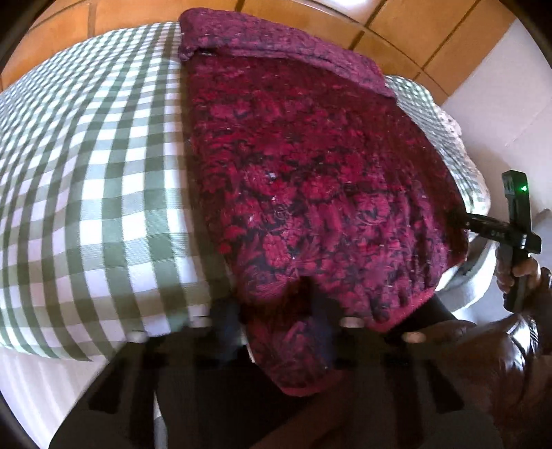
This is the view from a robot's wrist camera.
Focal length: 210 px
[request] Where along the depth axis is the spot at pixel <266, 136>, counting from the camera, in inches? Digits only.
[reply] 5.4
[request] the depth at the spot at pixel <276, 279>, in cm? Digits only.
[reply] 10.2
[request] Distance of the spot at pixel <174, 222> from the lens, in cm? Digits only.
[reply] 11.0
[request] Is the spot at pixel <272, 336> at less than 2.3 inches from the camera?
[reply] Nope.
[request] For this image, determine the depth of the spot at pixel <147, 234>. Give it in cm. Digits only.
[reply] 10.2
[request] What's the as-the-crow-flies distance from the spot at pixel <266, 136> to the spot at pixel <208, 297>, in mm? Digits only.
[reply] 109
